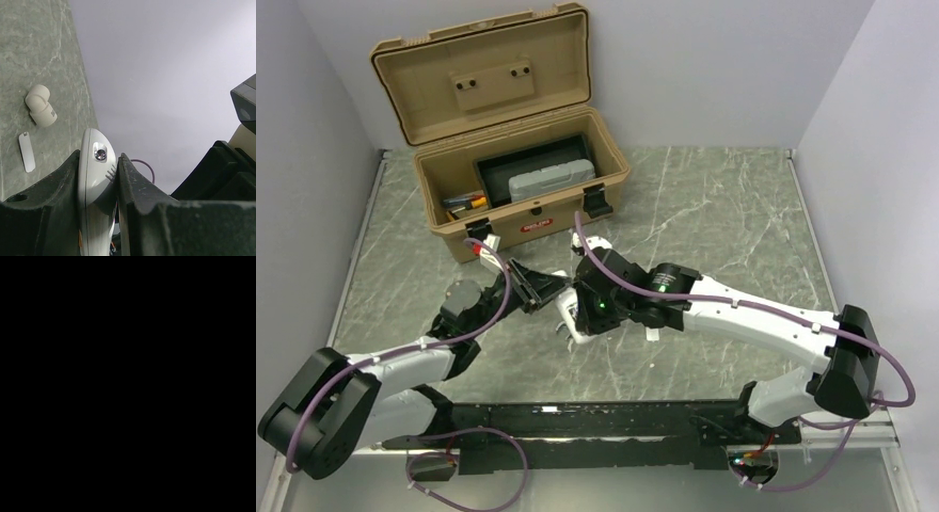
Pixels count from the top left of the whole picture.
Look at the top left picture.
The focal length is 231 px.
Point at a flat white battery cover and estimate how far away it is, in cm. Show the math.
Position in the image: (27, 152)
Opposite edges: (22, 133), (31, 171)
Span in pixels = sqrt((31 - 22)**2 + (171 - 133)**2) = 39 px
True span ~ 6.0 cm
Depth = focal length * true span / span in pixels = 231 * 6.0 / 39 = 35.5 cm
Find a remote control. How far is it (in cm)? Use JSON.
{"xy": [95, 182], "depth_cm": 10.5}
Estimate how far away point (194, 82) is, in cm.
71.3
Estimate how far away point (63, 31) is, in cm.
60.8
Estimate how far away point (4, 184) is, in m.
0.30
